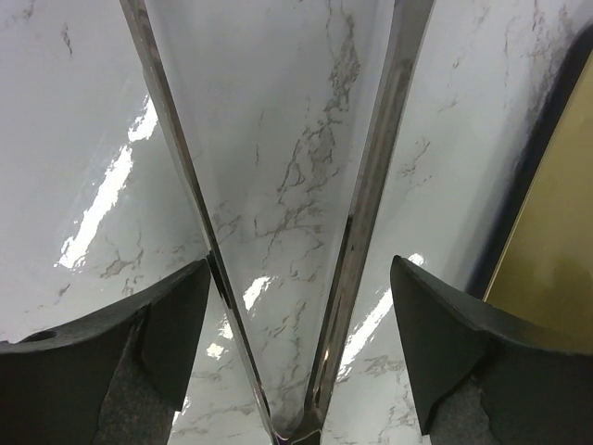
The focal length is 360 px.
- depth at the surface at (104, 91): 13 centimetres
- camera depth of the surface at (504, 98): 16 centimetres
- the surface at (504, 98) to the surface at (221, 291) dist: 15 centimetres
